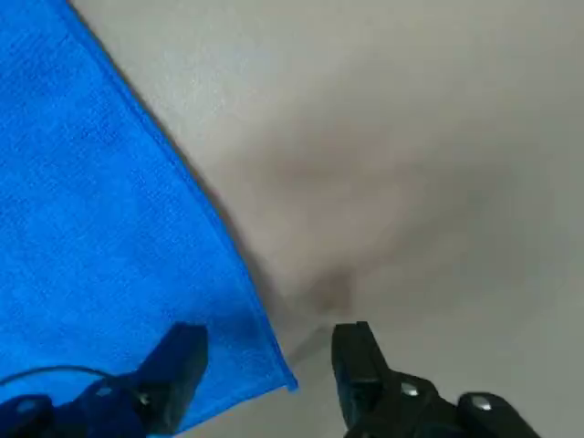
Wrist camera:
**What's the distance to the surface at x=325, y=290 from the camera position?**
16.6 cm

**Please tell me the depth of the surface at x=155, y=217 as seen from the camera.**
15.5 cm

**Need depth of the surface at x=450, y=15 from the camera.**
13.4 cm

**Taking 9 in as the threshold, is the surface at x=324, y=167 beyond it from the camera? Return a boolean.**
False

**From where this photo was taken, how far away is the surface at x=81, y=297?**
16.6 cm

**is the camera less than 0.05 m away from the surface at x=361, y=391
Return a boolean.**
False

